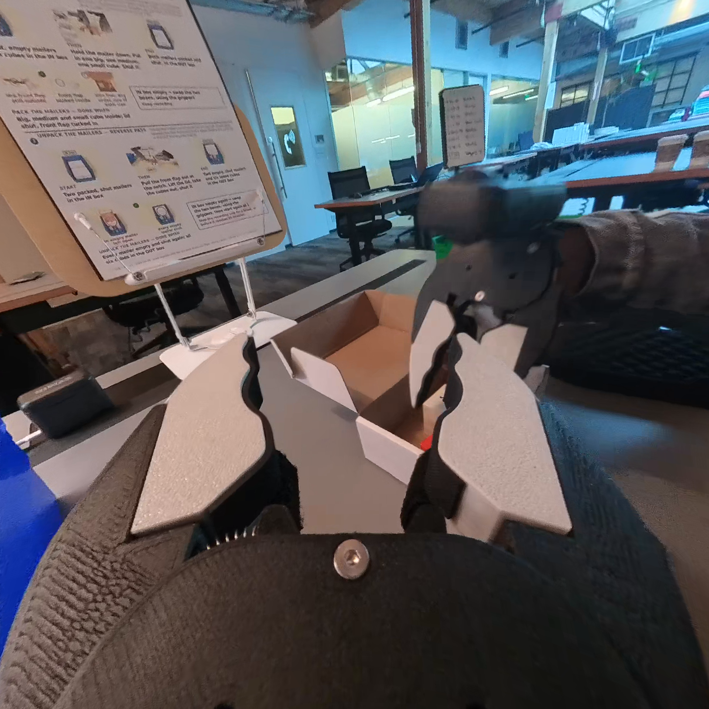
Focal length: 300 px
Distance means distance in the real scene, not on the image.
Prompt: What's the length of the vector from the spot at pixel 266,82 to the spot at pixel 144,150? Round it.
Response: About 543 cm

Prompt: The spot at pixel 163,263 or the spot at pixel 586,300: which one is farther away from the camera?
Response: The spot at pixel 163,263

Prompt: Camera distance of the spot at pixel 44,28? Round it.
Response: About 35 cm

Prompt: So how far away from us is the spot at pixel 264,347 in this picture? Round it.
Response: About 52 cm

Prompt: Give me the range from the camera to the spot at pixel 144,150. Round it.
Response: About 41 cm

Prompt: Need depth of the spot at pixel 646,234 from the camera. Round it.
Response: About 21 cm

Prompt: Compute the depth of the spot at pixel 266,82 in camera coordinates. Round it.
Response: About 431 cm

